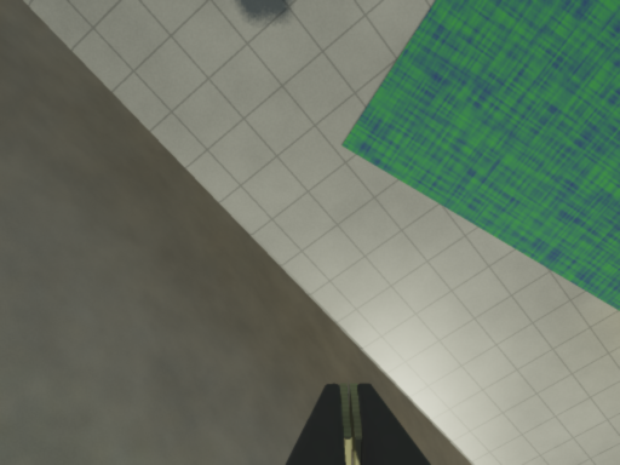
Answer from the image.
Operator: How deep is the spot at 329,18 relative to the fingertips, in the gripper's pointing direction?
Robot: Approx. 9 centimeters.
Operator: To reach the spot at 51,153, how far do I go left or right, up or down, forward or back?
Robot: 19 centimeters left, 1 centimeter up and 23 centimeters forward in the gripper frame.
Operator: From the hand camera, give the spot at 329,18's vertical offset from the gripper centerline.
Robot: Nudge it 11 centimeters up.
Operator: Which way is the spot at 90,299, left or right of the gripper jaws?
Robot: My answer: left.
